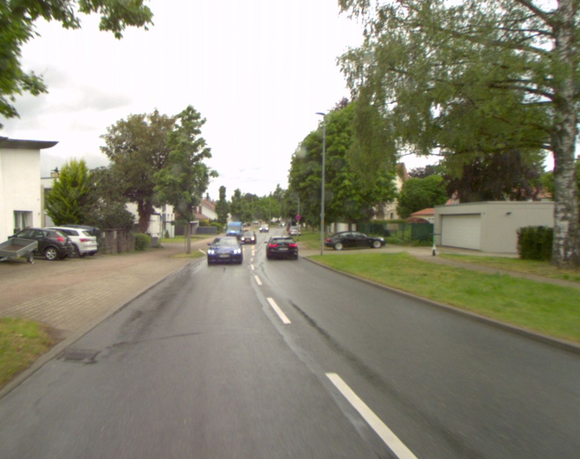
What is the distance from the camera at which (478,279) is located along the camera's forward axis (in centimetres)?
1391

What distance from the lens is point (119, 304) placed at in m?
10.0

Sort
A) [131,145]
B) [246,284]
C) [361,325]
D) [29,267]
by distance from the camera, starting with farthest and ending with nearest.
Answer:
1. [131,145]
2. [29,267]
3. [246,284]
4. [361,325]

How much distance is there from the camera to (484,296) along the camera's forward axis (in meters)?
11.2

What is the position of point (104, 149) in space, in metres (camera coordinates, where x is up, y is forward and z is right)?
(7.31, 37.92, -17.04)

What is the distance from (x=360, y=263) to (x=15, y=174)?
1939cm

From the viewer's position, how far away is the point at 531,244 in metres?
23.4

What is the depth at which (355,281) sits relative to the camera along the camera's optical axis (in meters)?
15.4

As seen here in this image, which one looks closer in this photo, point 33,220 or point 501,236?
point 33,220

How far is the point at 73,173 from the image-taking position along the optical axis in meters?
31.6

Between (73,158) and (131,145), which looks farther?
(131,145)

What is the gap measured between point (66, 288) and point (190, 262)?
12995 mm

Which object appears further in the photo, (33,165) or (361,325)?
(33,165)

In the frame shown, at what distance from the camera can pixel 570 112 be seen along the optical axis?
17184 millimetres

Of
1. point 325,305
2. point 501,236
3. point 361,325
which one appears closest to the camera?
point 361,325

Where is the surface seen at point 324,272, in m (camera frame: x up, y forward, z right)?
(-1.82, 19.30, 1.19)

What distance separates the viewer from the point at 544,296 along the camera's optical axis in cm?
1095

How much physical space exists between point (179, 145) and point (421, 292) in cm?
2268

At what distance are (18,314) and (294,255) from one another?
710 inches

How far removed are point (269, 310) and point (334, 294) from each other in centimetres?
310

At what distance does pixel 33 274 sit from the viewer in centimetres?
1440

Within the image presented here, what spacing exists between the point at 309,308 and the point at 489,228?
23074 millimetres

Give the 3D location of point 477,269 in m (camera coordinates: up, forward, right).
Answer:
(-1.48, 17.88, 6.42)
